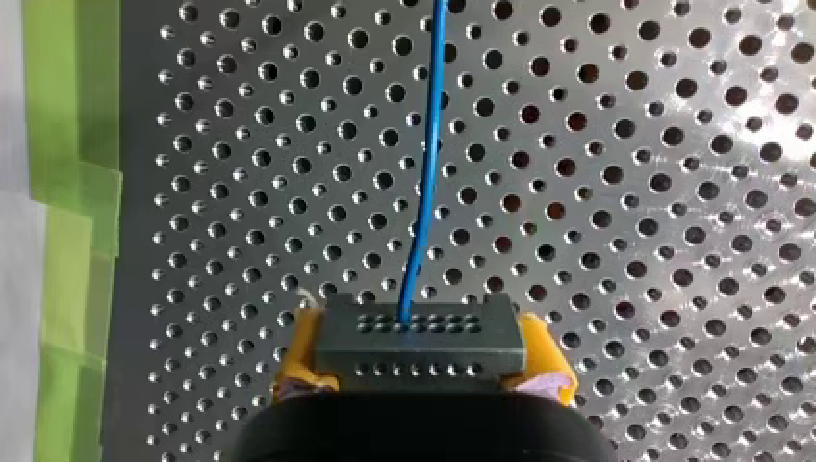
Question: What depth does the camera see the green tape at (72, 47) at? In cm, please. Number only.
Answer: 27.9

